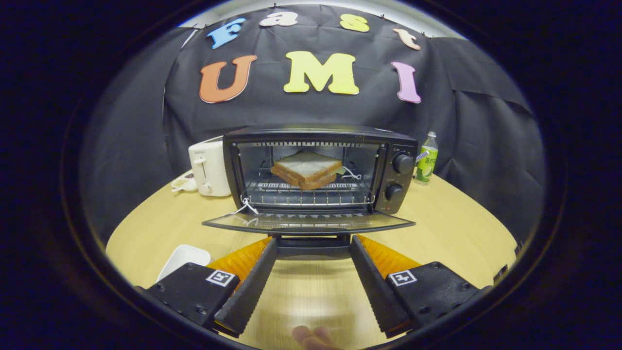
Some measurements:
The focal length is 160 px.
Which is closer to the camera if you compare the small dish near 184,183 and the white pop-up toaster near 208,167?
the white pop-up toaster
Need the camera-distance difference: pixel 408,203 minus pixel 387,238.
105 mm
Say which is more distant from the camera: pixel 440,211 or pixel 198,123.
pixel 198,123
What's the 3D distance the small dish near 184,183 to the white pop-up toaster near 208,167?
201 mm
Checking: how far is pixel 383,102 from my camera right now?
589 mm
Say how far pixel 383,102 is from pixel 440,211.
578 mm
